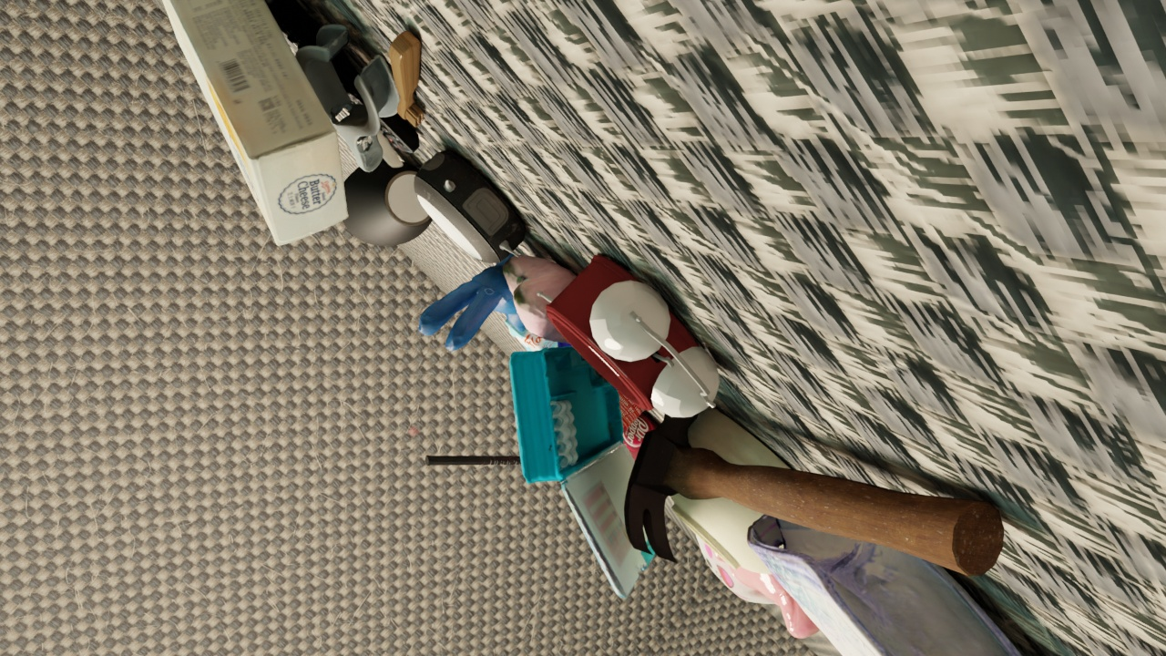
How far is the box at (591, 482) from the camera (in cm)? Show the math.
Edge pixels: (572, 348), (621, 598)
Actual size across the line of sight ~ 20.3 cm
Apparent size = sqrt((621 - 572)**2 + (598 - 348)**2) = 255 px
Focal length ~ 840 px
Depth = focal length * actual size / apparent size = 840 * 20.3 / 255 = 66.9 cm
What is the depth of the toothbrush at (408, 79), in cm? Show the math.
Edge pixels: (408, 29), (410, 124)
Actual size across the line of sight ~ 5.7 cm
Apparent size = sqrt((410 - 408)**2 + (124 - 29)**2) = 95 px
Depth = focal length * actual size / apparent size = 840 * 5.7 / 95 = 50.4 cm
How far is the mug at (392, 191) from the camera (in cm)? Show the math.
Edge pixels: (385, 137), (385, 246)
Actual size across the line of sight ~ 10.6 cm
Apparent size = 246 - 137 = 109 px
Depth = focal length * actual size / apparent size = 840 * 10.6 / 109 = 81.7 cm
